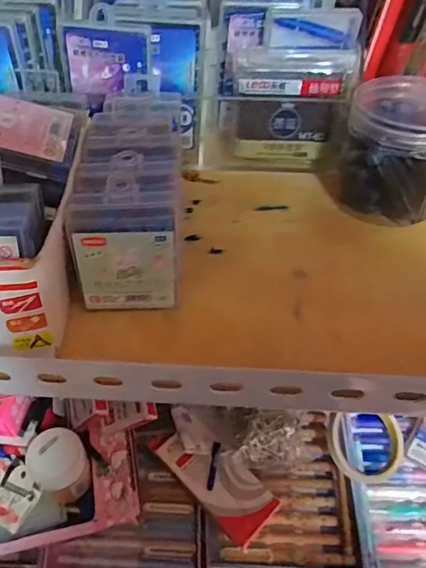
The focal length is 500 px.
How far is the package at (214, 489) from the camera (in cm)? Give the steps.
Opposite edges: (158, 435), (255, 536)
True span ≈ 15.3 cm
Span in pixels = √((255 - 158)² + (536 - 435)²) = 140 px
Depth = focal length × true span / span in pixels = 500 × 15.3 / 140 = 54.6 cm
